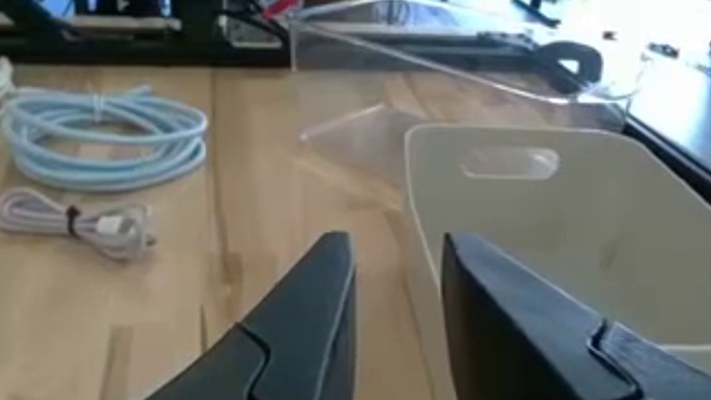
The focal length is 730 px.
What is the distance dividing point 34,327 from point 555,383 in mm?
334

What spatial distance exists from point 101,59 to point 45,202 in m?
0.311

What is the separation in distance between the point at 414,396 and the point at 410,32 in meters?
0.531

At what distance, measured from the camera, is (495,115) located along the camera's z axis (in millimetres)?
663

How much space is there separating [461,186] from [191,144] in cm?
20.1

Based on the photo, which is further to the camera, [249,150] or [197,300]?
[249,150]

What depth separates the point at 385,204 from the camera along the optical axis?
49.8 cm

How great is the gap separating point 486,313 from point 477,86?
2.181ft

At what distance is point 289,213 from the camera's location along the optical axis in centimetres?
47.4

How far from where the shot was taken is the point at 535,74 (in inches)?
30.49

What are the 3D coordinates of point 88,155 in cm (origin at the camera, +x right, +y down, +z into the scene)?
(-19.4, -3.3, 52.5)

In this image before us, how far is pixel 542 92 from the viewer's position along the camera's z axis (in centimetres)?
73.7

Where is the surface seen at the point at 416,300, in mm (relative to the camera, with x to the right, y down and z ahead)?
(31, 51, 377)

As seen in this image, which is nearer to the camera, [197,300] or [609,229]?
[197,300]

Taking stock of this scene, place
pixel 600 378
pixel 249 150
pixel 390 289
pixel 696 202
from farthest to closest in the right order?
pixel 249 150, pixel 390 289, pixel 696 202, pixel 600 378

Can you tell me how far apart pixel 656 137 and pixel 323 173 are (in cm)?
28.9

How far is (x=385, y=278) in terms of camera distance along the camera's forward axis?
16.44 inches

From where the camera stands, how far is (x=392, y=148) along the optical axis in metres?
0.570

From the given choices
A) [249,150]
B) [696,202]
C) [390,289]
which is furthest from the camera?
[249,150]

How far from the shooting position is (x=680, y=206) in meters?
0.374

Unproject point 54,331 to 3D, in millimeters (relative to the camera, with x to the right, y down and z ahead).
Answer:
(-145, 63, 352)

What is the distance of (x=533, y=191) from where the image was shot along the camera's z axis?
1.412ft

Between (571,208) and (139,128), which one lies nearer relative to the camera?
(571,208)
